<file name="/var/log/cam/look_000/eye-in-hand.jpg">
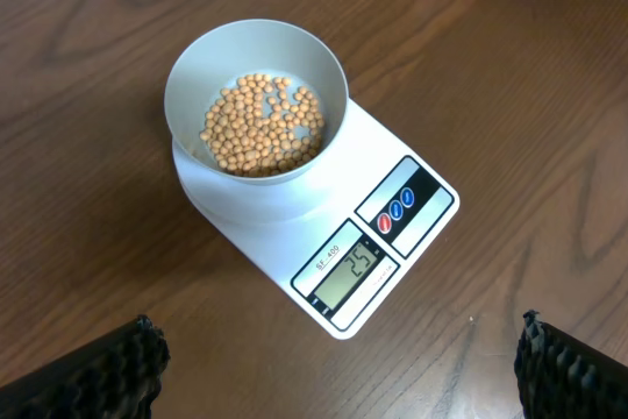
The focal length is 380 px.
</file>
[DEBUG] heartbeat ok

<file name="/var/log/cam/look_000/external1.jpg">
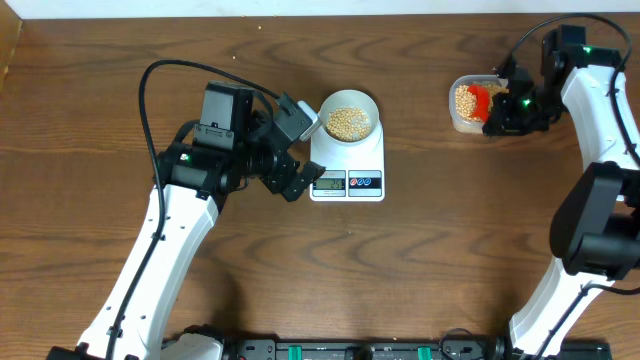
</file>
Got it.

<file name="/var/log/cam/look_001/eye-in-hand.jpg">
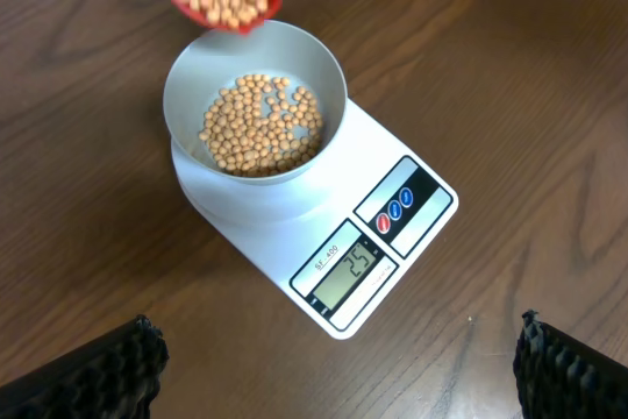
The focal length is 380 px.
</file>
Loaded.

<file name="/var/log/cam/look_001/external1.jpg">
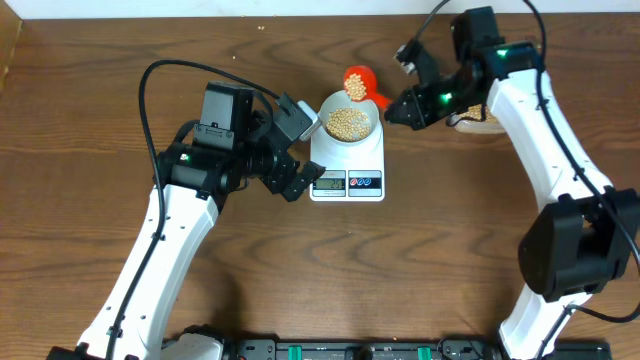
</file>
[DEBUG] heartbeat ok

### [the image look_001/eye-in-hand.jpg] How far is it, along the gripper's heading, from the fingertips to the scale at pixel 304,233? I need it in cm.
17.9 cm.

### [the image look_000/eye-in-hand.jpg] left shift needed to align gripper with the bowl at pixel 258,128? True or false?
True.

